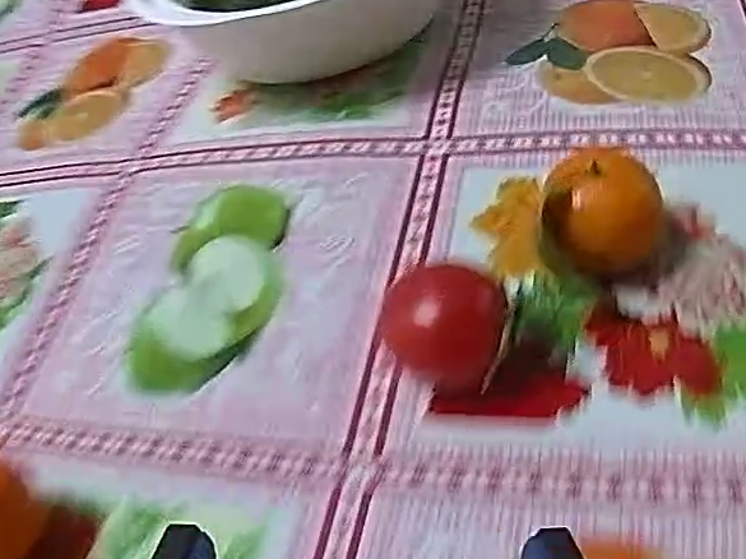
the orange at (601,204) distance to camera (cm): 19.2
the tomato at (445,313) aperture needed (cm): 3.1
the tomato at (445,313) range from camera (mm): 186
